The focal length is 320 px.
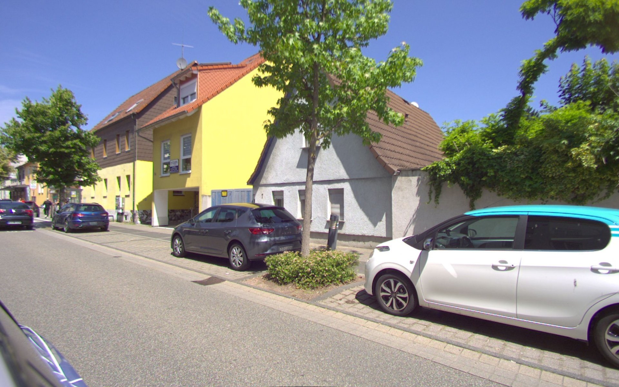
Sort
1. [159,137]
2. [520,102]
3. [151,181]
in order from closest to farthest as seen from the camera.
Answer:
[520,102]
[159,137]
[151,181]

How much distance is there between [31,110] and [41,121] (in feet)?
2.22

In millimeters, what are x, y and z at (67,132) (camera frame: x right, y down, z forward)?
(-13172, -3243, 17886)

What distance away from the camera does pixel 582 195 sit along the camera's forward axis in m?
6.27

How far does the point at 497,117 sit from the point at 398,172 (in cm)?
266

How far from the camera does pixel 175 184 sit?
1713cm

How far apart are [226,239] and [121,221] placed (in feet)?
61.0

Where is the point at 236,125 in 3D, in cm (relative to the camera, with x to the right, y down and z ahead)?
(-362, -343, 1695)

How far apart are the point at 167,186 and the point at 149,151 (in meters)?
5.11

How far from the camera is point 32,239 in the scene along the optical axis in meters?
12.7

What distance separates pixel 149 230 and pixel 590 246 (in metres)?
17.6

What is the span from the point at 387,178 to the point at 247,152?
1000cm

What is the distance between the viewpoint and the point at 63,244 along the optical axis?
1112 cm

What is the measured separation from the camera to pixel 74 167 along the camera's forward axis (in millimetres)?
18596

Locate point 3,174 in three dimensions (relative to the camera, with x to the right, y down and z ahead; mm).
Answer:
(-43905, -2584, 46865)

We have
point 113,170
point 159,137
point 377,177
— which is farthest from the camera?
point 113,170

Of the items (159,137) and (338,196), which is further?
(159,137)

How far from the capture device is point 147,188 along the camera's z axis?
21299mm

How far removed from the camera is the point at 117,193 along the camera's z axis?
913 inches

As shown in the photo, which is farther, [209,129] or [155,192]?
[155,192]

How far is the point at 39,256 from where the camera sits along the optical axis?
8.60 meters

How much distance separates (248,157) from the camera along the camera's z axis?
1752cm

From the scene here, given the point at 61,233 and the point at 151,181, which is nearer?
the point at 61,233
